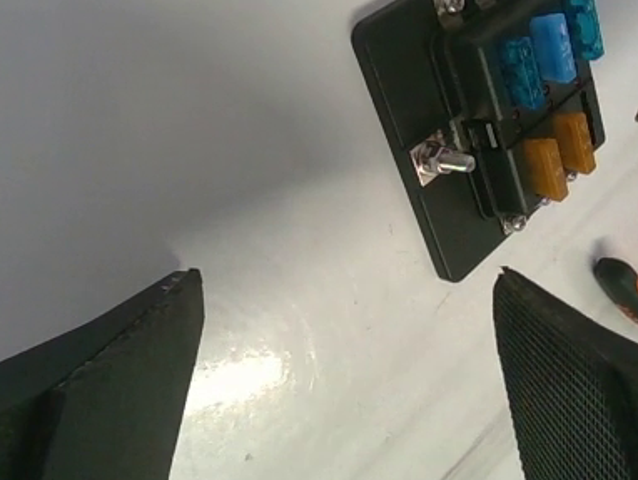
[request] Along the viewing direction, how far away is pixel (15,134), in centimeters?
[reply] Roughly 12.9 centimeters from the viewpoint.
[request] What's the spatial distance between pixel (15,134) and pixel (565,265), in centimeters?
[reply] 19.4 centimeters
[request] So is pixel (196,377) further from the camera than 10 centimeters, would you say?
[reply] yes
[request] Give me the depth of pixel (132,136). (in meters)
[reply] The camera is 0.142 meters from pixel (132,136).
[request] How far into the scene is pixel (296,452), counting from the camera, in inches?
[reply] It's roughly 7.4 inches from the lens.
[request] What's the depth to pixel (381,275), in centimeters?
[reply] Estimated at 19.2 centimeters.
